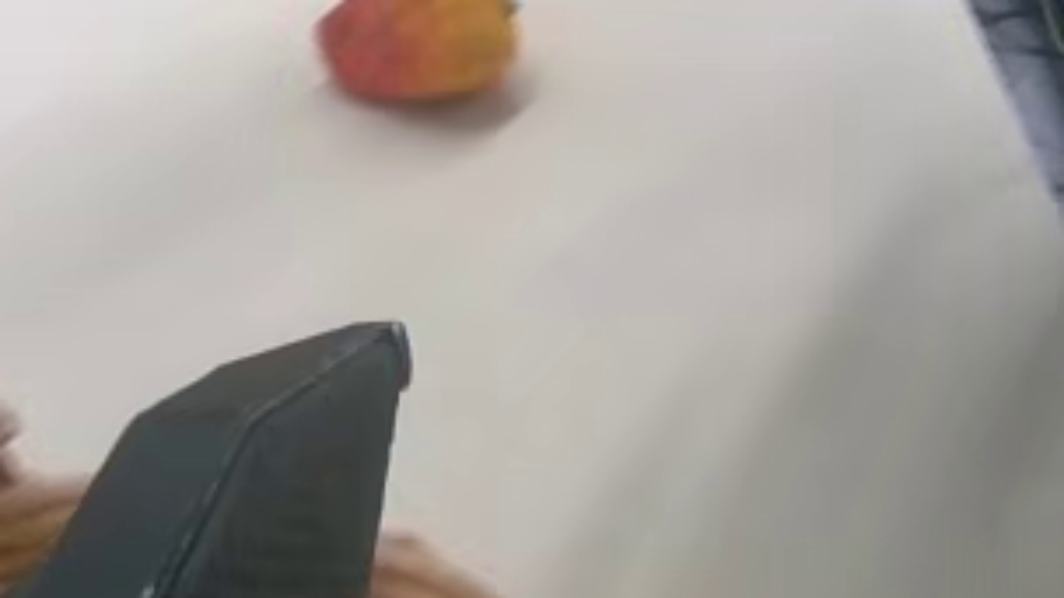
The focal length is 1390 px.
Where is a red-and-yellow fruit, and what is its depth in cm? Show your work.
Pixel: (428, 29)
Edge pixels: (326, 64), (511, 2)
Size in pixels = √((511 − 326)² + (64 − 2)²) = 195 px
Physical size ≈ 6.8 cm
Depth = focal length × physical size ÷ size in pixels = 1390 × 6.8 ÷ 195 = 48.5 cm
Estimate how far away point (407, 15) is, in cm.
45.8
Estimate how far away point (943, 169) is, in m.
0.455
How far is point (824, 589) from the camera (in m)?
0.325
